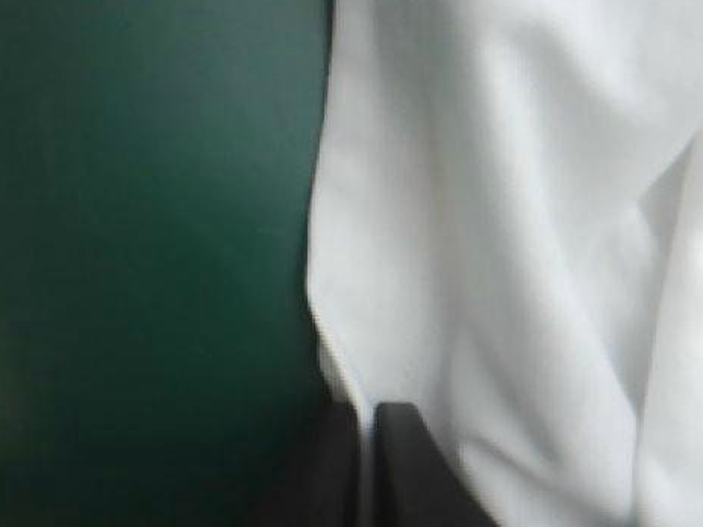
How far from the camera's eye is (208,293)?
0.112m

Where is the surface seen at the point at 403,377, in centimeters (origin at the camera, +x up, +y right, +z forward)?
(-1.8, 0.8, 11.7)

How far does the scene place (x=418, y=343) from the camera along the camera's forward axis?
117mm

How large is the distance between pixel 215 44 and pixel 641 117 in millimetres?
64

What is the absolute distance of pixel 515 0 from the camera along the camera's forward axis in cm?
10.5

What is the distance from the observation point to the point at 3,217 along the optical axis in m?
0.107

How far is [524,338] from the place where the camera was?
0.371 feet

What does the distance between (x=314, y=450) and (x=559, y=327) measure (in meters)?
0.042

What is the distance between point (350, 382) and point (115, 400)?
3.5 centimetres

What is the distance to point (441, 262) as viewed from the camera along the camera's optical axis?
0.379 ft

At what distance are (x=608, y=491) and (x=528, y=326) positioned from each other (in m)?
0.031

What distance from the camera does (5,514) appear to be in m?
0.110

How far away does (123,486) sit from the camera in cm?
11.2

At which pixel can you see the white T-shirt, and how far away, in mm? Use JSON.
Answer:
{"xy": [567, 236], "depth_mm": 115}

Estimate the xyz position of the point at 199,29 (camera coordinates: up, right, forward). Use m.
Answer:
(0.034, -0.022, 0.109)
